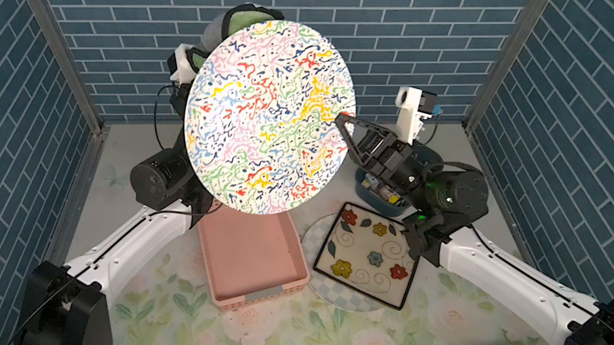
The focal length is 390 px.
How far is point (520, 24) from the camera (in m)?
0.99
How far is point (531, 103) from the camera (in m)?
1.00
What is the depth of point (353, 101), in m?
0.56
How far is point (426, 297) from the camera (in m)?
0.89
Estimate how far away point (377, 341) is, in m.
0.83
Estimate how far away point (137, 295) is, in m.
0.89
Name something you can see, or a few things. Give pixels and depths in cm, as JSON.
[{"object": "round checkered plate", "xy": [344, 295], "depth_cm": 88.5}]
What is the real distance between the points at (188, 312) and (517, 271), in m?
0.64
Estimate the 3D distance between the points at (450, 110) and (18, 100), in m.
1.19
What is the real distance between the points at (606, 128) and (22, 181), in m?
1.24
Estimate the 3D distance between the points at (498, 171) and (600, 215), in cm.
36.3
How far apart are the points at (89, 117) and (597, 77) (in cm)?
128.9
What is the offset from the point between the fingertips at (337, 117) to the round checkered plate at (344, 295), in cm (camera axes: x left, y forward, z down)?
-6.9, 31.6, 36.9
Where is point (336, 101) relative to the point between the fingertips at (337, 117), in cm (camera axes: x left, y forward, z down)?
0.4, -1.2, -2.2
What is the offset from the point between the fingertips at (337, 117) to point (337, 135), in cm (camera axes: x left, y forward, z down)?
-0.1, 0.3, 2.5
